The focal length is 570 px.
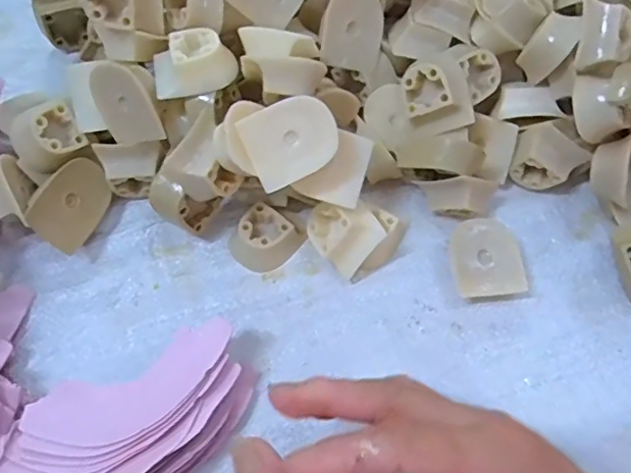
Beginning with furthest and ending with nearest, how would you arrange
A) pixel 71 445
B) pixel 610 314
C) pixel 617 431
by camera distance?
pixel 610 314 > pixel 617 431 > pixel 71 445

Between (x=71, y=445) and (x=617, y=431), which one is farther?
(x=617, y=431)

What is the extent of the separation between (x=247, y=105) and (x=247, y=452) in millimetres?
175

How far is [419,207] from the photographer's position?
391 millimetres

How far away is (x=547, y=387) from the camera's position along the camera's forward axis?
0.34 metres

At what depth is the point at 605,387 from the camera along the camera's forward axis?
0.34 metres

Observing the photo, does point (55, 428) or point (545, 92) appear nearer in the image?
point (55, 428)

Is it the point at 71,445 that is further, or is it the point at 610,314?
the point at 610,314

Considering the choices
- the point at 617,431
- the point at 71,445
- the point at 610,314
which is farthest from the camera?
the point at 610,314

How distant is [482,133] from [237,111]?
0.18 meters

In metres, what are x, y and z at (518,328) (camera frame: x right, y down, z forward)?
(0.124, 0.056, 0.354)

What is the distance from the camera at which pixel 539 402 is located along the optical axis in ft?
1.09

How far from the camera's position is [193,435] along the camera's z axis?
0.947 ft

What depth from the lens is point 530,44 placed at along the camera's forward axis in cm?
36.2

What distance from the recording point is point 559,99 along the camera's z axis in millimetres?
369

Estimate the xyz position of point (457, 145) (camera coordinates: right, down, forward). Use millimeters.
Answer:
(86, -56, 352)

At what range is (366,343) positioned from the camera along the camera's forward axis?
1.142 ft

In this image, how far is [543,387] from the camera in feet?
1.11

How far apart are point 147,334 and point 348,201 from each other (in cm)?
14.6

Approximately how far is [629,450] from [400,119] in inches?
9.31

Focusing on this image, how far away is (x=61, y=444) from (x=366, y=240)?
200mm

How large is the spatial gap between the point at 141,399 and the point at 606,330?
0.28 metres

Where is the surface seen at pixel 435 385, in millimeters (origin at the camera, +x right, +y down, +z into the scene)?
(70, 87, 338)
